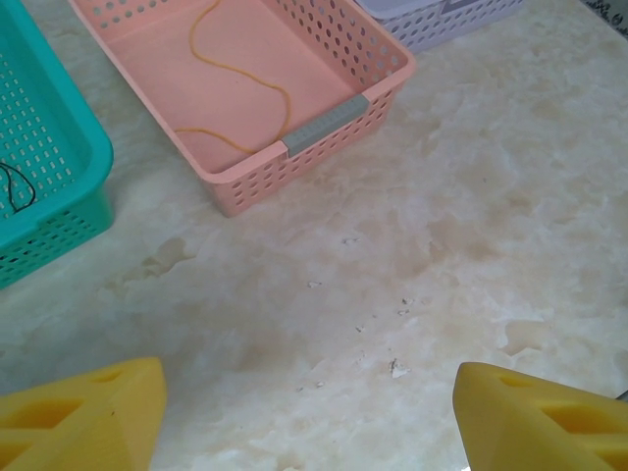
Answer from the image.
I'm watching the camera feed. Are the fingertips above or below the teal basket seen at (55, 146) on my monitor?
below
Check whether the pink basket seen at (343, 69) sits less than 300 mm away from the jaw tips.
no
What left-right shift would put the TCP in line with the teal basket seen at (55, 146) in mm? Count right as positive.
-248
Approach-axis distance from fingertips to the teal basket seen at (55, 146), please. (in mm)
301
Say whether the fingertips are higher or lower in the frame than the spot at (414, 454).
higher
